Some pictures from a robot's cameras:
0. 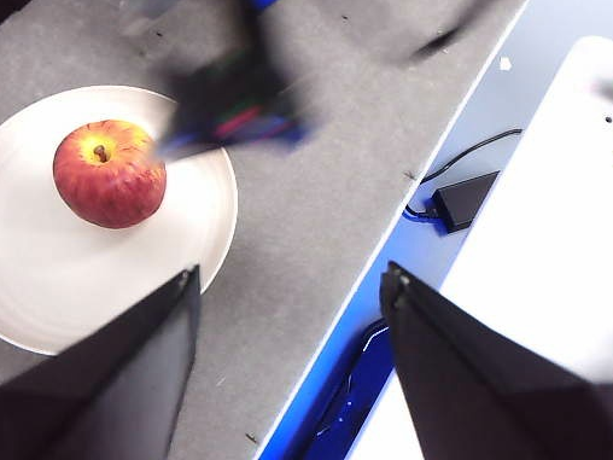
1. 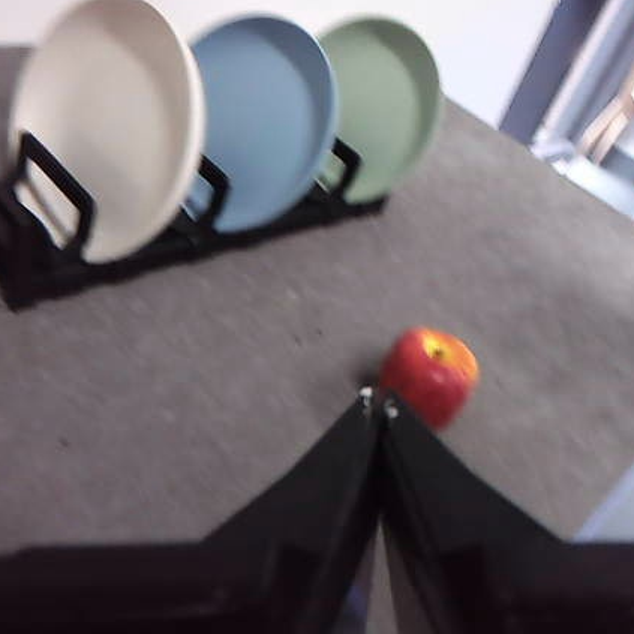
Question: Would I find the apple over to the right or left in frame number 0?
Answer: left

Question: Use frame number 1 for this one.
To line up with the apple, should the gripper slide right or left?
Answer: right

